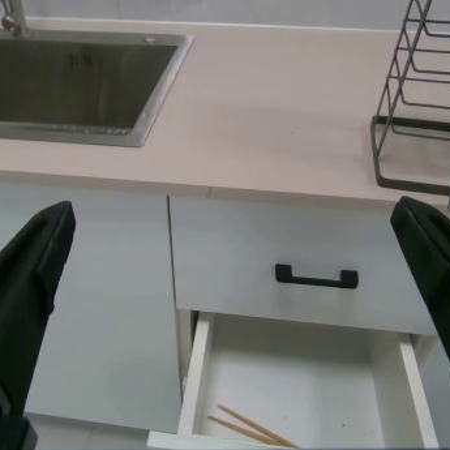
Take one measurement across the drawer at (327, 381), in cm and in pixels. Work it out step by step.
Real size ~ 31.8 cm
Edges: (187, 381), (420, 381)
Size in pixels = 420 - 187 = 233 px
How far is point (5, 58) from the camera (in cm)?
82.7
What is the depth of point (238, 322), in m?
0.783
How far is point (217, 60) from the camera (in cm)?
72.7
